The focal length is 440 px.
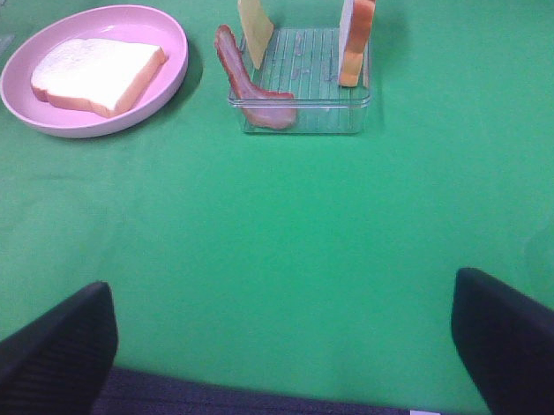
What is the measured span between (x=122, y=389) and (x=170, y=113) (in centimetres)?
27.4

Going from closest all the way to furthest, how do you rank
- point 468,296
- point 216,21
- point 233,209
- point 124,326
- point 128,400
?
point 468,296 → point 128,400 → point 124,326 → point 233,209 → point 216,21

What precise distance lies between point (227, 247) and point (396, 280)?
140 millimetres

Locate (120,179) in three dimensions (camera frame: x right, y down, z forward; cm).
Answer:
(-15.1, -2.7, 42.7)

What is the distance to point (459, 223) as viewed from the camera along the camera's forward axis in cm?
36.4

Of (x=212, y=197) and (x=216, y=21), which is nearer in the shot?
(x=212, y=197)

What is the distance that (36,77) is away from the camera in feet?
1.589

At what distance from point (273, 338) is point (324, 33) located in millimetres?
361

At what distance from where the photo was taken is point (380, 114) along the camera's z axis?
440 mm

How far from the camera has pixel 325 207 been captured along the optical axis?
386mm

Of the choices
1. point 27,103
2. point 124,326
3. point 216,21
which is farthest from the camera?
point 216,21

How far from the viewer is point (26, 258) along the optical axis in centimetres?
38.9

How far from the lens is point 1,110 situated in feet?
1.636

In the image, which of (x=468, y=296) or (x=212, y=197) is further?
(x=212, y=197)

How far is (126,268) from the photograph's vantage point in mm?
373

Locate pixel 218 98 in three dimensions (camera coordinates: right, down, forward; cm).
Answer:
(-6.4, -11.9, 47.5)

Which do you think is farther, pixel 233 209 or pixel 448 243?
pixel 233 209

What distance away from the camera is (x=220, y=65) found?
506 millimetres

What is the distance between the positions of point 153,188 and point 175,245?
0.224 feet

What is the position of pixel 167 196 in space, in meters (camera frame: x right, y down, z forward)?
(-0.102, -0.010, 0.409)

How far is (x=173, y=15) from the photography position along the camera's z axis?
57.1cm

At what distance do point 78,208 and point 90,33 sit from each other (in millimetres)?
257
